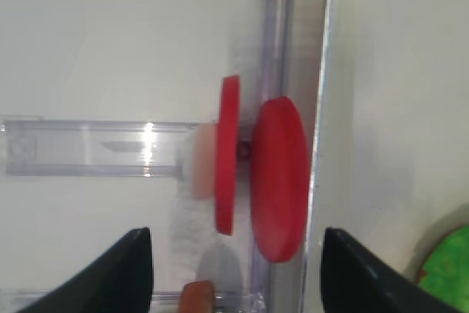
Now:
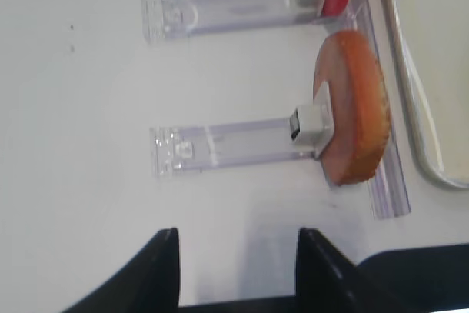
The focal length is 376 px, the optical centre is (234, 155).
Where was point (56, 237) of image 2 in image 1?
out of view
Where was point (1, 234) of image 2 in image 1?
out of view
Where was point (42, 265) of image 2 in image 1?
out of view
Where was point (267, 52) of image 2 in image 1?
[147, 209]
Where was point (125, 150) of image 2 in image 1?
out of view
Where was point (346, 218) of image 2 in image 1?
out of view
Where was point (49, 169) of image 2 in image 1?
out of view
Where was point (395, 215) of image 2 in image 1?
out of view
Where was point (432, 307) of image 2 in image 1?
out of view
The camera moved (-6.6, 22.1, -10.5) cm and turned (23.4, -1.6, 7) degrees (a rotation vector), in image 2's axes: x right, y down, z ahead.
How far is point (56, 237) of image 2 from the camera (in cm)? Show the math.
In image 1: out of view, so can't triangulate
Depth ≈ 28.1 cm
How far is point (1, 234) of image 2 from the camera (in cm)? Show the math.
In image 1: out of view, so can't triangulate
Depth ≈ 28.2 cm
